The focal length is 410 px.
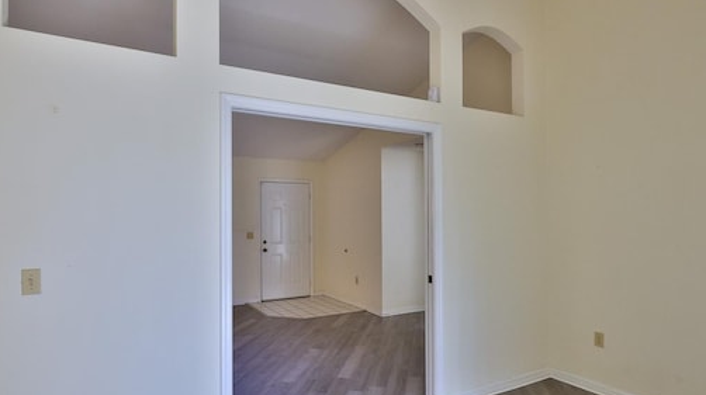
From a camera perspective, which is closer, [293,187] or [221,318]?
[221,318]

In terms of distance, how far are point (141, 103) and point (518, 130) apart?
2.89 m

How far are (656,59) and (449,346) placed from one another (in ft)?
8.33

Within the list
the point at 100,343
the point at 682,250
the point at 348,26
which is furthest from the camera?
the point at 348,26

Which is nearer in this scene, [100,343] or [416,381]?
[100,343]

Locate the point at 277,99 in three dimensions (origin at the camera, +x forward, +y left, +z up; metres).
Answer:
(2.39, 0.45, 0.58)

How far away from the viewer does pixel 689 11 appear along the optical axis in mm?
2879

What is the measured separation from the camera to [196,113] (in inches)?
83.7

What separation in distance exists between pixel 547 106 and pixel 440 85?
4.05ft

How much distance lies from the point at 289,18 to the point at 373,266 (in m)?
3.49

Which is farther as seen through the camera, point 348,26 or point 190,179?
point 348,26

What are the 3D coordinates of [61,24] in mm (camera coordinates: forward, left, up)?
(3151, 2298, 1356)

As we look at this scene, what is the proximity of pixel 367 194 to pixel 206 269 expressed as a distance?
408 cm

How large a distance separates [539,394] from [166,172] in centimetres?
319

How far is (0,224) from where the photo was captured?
167cm

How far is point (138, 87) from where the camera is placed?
6.51ft

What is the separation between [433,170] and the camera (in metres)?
3.03

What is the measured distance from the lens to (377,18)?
4.12 meters

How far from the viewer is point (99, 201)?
1.88 metres

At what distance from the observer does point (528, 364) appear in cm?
349

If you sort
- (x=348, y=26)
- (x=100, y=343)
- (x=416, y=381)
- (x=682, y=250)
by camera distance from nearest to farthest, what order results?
(x=100, y=343) → (x=682, y=250) → (x=416, y=381) → (x=348, y=26)

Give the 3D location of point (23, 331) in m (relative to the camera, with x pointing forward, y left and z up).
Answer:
(1.69, 1.45, -0.59)

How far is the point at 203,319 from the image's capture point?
2093 millimetres
